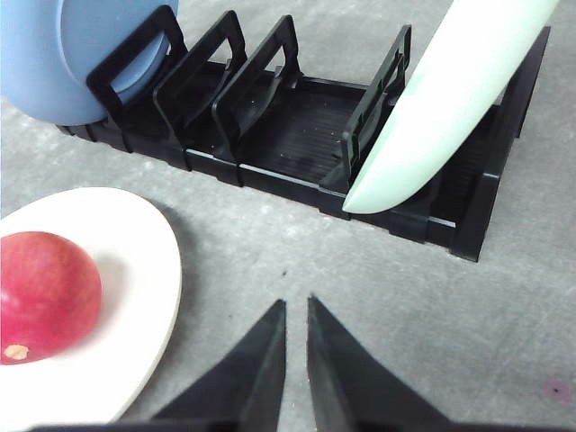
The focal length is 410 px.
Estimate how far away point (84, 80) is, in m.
0.32
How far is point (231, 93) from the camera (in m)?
0.27
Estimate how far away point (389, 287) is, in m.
0.25
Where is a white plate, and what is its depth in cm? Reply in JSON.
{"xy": [86, 384], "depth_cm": 25.8}
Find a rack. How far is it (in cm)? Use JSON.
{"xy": [283, 132], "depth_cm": 33.9}
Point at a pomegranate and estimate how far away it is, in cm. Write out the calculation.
Location: (50, 292)
Edge pixels: (50, 233), (50, 355)
Size in pixels = 355 - 233 = 122 px
True size ≈ 7.2 cm
Distance from the camera = focal length × true size / size in pixels = 410 × 7.2 / 122 = 24.2 cm
